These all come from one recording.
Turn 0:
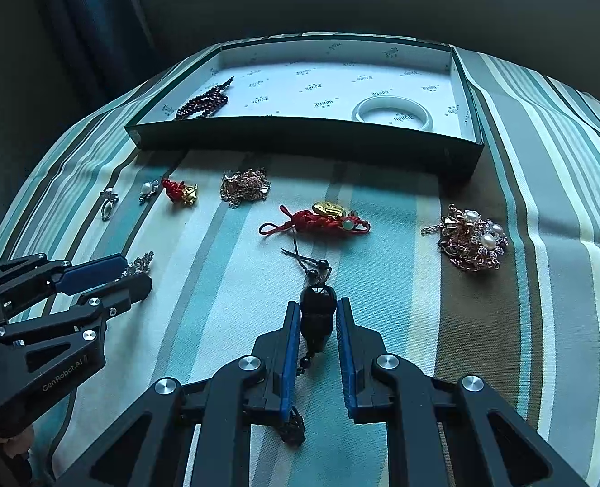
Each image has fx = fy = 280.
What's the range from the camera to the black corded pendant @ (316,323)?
The black corded pendant @ (316,323) appears at a camera distance of 11.8 cm.
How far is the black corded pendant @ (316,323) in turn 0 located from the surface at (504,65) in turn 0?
The direct distance between the black corded pendant @ (316,323) in turn 0 and the surface at (504,65) in turn 0 works out to 52.0 cm.
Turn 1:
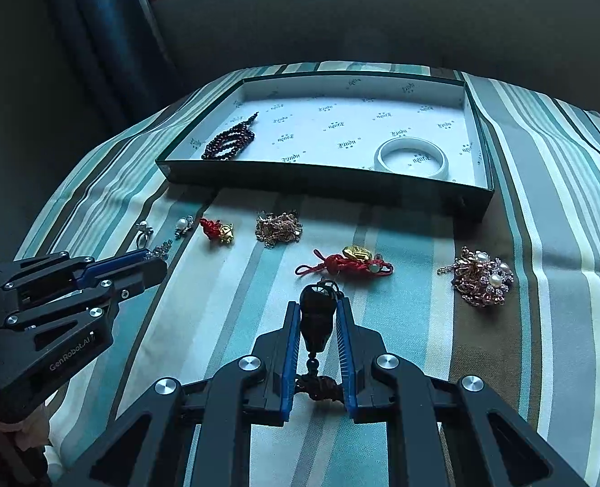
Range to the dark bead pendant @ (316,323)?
The camera's distance to the dark bead pendant @ (316,323) comes out to 11.8 cm.
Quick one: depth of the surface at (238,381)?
Seen from the camera, the surface at (238,381) lies at a depth of 7.1 cm.
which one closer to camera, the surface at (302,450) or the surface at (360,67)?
For the surface at (302,450) versus the surface at (360,67), closer to the camera is the surface at (302,450).
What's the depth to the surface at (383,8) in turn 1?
Measured from the camera, the surface at (383,8) in turn 1 is 48.4 cm away.
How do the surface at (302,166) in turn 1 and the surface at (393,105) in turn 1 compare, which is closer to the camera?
Looking at the surface at (302,166) in turn 1 and the surface at (393,105) in turn 1, the camera sits closer to the surface at (302,166) in turn 1.
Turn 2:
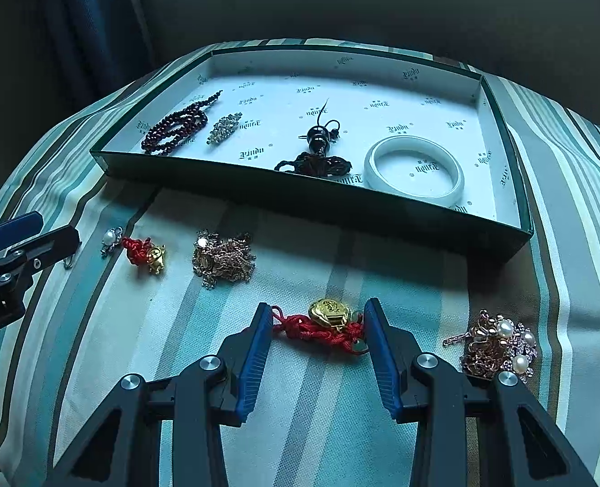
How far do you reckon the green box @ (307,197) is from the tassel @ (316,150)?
The green box @ (307,197) and the tassel @ (316,150) are 5.1 cm apart.
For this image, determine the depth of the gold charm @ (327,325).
In camera coordinates, the gold charm @ (327,325) has a depth of 11.5 cm.
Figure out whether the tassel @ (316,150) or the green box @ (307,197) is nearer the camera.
For the green box @ (307,197) versus the tassel @ (316,150), closer to the camera is the green box.
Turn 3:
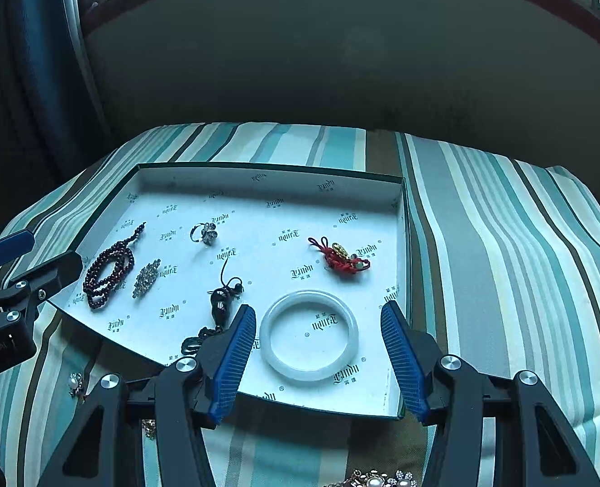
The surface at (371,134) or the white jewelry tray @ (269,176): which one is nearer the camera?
Of the surface at (371,134) and the white jewelry tray @ (269,176), the camera is closer to the white jewelry tray @ (269,176).
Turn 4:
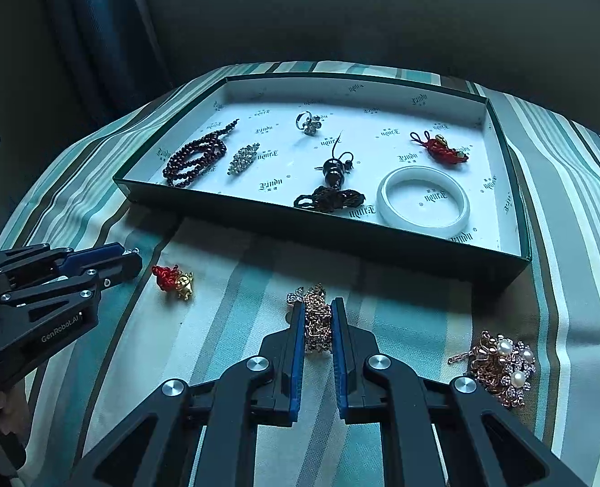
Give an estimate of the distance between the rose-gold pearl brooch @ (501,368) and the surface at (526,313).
The Euclidean distance from the rose-gold pearl brooch @ (501,368) to the surface at (526,313) measures 4.7 cm.
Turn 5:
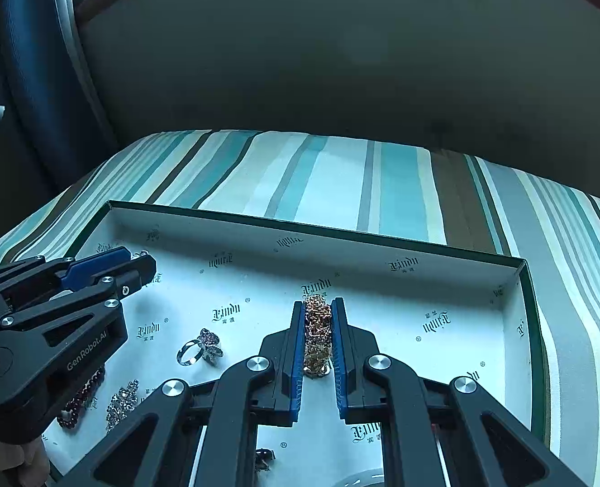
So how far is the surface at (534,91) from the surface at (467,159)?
The distance of the surface at (534,91) from the surface at (467,159) is about 31.3 cm.
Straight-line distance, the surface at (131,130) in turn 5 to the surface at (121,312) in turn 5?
distance from the surface at (131,130) in turn 5 to the surface at (121,312) in turn 5 is roughly 79.8 cm
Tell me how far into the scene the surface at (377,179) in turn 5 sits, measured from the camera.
The surface at (377,179) in turn 5 appears at a camera distance of 24.8 cm.
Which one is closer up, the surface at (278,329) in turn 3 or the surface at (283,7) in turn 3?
Between the surface at (278,329) in turn 3 and the surface at (283,7) in turn 3, the one more in the foreground is the surface at (278,329) in turn 3.
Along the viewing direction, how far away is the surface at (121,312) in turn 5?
Looking through the camera, the surface at (121,312) in turn 5 is about 10.0 cm away.
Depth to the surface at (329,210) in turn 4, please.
The surface at (329,210) in turn 4 lies at roughly 18.4 cm from the camera.
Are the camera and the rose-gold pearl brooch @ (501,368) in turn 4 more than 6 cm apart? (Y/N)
Y
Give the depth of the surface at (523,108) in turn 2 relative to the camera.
The camera sees the surface at (523,108) in turn 2 at a depth of 25.5 cm.
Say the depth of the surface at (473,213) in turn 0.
The range from the camera to the surface at (473,213) in turn 0 is 13.6 cm.
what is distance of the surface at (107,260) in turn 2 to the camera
The depth at the surface at (107,260) in turn 2 is 16.1 cm.
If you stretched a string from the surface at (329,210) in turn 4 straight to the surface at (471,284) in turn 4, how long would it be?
Between the surface at (329,210) in turn 4 and the surface at (471,284) in turn 4, the distance is 10.4 cm.
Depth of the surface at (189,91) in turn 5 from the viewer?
The surface at (189,91) in turn 5 has a depth from the camera of 54.2 cm.
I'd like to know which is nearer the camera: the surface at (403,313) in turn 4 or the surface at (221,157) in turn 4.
The surface at (403,313) in turn 4 and the surface at (221,157) in turn 4 differ in depth, and the closer of them is the surface at (403,313) in turn 4.
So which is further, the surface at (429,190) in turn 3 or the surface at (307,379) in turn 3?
Between the surface at (307,379) in turn 3 and the surface at (429,190) in turn 3, the one that lies farther from the camera is the surface at (429,190) in turn 3.
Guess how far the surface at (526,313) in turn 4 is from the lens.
The surface at (526,313) in turn 4 has a depth from the camera of 12.3 cm.
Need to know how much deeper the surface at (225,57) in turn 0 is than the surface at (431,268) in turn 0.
The front-to-back separation from the surface at (431,268) in turn 0 back to the surface at (225,57) in turn 0 is 19.6 cm.
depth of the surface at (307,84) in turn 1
The surface at (307,84) in turn 1 has a depth from the camera of 34.5 cm.
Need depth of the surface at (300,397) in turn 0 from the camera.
The camera is separated from the surface at (300,397) in turn 0 by 11.7 cm.
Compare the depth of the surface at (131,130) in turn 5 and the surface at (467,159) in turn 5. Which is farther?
Measured from the camera, the farther of the surface at (131,130) in turn 5 and the surface at (467,159) in turn 5 is the surface at (131,130) in turn 5.
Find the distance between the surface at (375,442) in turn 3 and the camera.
The camera sees the surface at (375,442) in turn 3 at a depth of 13.6 cm.
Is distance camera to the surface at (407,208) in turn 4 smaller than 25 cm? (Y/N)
Y
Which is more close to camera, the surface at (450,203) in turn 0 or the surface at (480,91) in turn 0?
In the depth comparison of the surface at (450,203) in turn 0 and the surface at (480,91) in turn 0, the closer one is the surface at (450,203) in turn 0.
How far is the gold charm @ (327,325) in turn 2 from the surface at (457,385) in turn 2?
The 3D distance between the gold charm @ (327,325) in turn 2 and the surface at (457,385) in turn 2 comes to 6.3 cm.
